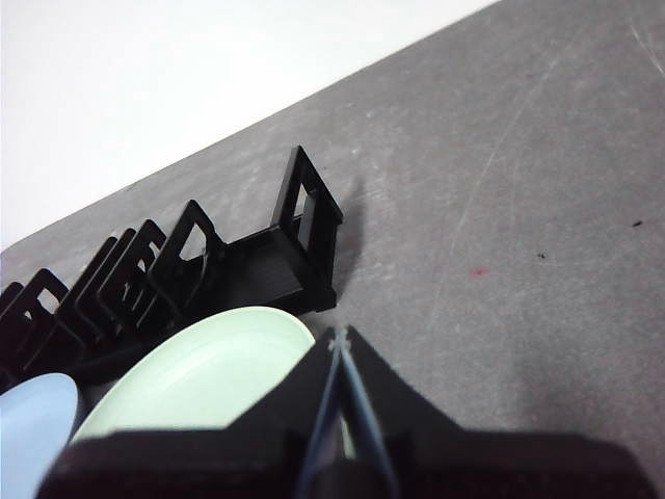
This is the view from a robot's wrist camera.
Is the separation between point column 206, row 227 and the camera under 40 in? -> yep
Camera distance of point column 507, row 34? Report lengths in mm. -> 559 mm
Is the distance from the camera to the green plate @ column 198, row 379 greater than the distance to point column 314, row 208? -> nope
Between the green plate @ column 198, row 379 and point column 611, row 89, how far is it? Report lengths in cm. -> 38.7 cm
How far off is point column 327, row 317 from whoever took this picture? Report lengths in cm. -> 33.4 cm
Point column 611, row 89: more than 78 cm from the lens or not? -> nope
